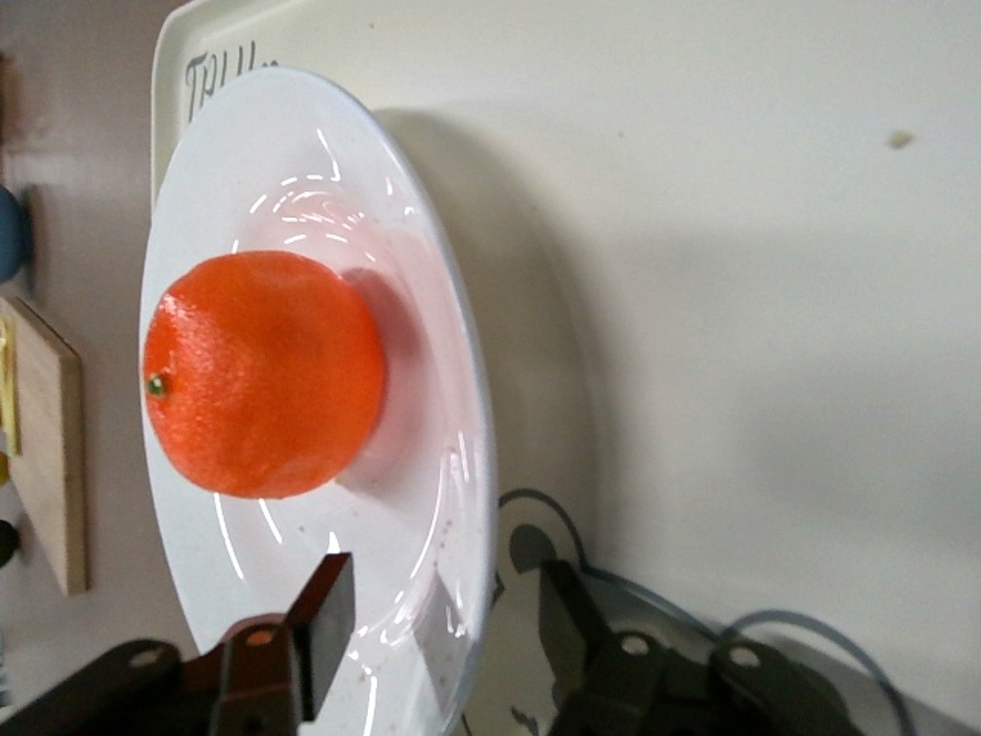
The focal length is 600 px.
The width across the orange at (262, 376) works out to 6.2 cm.
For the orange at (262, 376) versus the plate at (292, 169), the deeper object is the plate.
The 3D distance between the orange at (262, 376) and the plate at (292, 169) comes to 7.0 cm.
